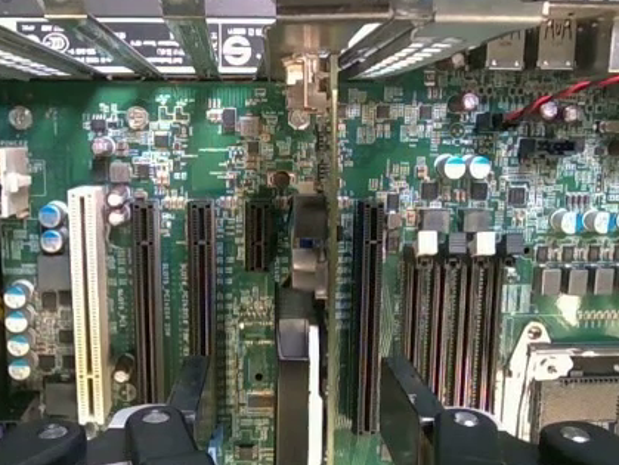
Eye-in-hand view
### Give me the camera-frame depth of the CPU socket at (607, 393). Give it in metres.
That's 0.241 metres.

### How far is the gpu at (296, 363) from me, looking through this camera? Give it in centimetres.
14.5 centimetres, roughly.

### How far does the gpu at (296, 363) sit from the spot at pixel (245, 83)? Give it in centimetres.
Close to 10.8 centimetres.

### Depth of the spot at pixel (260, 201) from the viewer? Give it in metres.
The spot at pixel (260, 201) sits about 0.210 metres away.

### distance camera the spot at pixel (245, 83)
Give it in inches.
Somewhere near 8.1 inches.

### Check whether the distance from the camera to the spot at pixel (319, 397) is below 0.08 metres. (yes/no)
No

